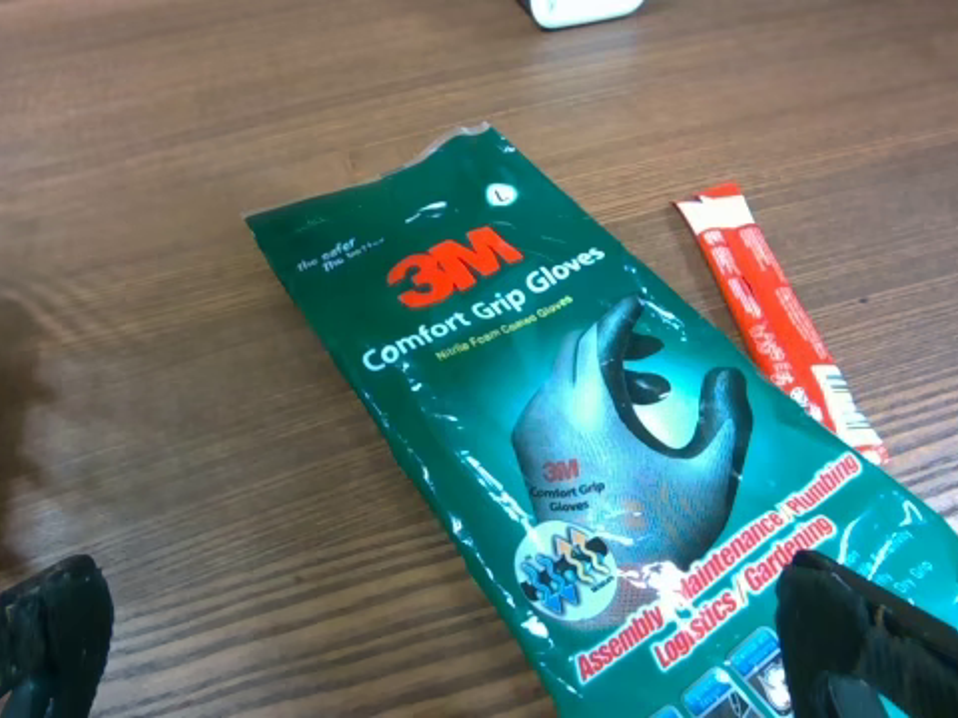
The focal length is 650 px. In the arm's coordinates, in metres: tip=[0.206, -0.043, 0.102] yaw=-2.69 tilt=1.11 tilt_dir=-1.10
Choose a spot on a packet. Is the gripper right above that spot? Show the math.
Packet: pixel (633, 479)
Where the gripper would land: below the picture
Offset right in the picture ≈ 0.059 m
Offset up in the picture ≈ 0.069 m
Picture right, in the arm's axes = (cos(yaw), sin(yaw)) = (cos(-2.69), sin(-2.69)) = (-0.900, -0.436)
Picture up, in the arm's axes = (-sin(yaw), cos(yaw)) = (0.436, -0.900)
Move = offset right × picture right + offset up × picture up = 0.059 × (-0.900, -0.436) + 0.069 × (0.436, -0.900) = (-0.023, -0.088) m
Goal = tip + move = (0.206, -0.043) + (-0.023, -0.088) = (0.183, -0.131) m
Length of the move = √((-0.023)² + (-0.088)²) = 0.091 m
Lined up (within 0.02 m)? 0.091 ≥ 0.02, so no
